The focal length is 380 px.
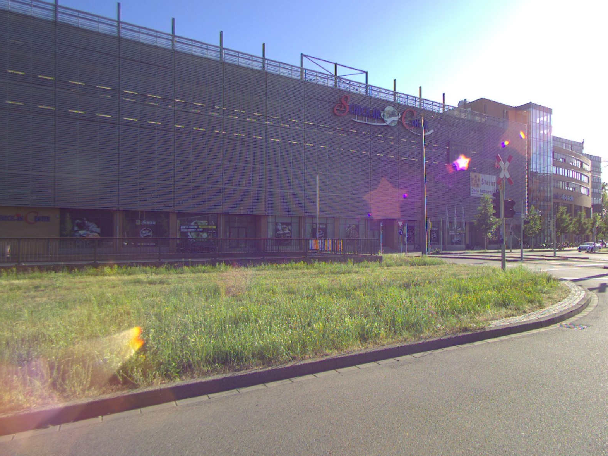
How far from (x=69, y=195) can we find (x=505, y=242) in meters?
68.1

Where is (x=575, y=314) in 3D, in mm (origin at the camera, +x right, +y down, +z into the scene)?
(5637, 1728, 7540)

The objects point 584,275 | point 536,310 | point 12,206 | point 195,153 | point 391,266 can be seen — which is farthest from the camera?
point 195,153

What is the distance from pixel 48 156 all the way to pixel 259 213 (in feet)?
71.4

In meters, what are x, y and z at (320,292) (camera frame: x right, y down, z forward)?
(0.42, 1.57, 9.57)

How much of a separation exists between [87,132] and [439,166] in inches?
1930

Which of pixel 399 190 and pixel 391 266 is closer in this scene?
pixel 391 266

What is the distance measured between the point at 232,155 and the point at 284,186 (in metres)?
7.41

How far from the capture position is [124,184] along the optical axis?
41035 mm

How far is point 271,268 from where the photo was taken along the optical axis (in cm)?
1750

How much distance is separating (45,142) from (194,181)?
13.9 meters

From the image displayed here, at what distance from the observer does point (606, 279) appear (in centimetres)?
1290

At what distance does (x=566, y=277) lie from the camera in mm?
12913

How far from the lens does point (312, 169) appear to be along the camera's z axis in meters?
51.0

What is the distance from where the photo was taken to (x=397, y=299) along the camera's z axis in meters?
8.21

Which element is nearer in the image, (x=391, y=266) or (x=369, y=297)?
(x=369, y=297)

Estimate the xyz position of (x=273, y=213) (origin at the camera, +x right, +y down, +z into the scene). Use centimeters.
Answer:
(-382, -175, 4900)

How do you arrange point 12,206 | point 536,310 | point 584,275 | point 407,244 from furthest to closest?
point 407,244
point 12,206
point 584,275
point 536,310

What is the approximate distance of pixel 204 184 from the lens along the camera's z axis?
146ft

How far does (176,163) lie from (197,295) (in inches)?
1456

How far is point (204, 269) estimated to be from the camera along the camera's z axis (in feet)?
56.4

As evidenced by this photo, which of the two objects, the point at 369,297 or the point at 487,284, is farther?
the point at 487,284

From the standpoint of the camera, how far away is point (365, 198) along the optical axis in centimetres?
5499
